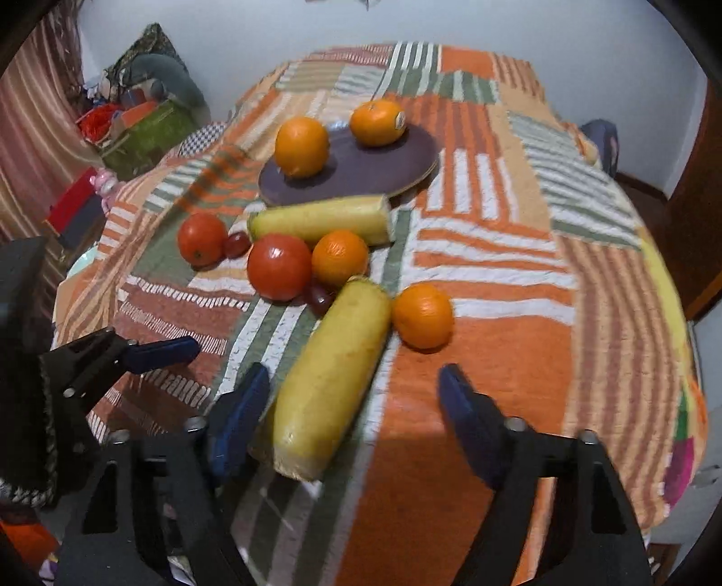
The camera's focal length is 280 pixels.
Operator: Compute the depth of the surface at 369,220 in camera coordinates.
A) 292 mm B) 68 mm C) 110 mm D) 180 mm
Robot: D
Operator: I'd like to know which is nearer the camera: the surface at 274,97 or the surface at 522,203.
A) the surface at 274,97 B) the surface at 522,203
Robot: B
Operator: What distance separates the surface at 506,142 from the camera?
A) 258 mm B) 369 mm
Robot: A
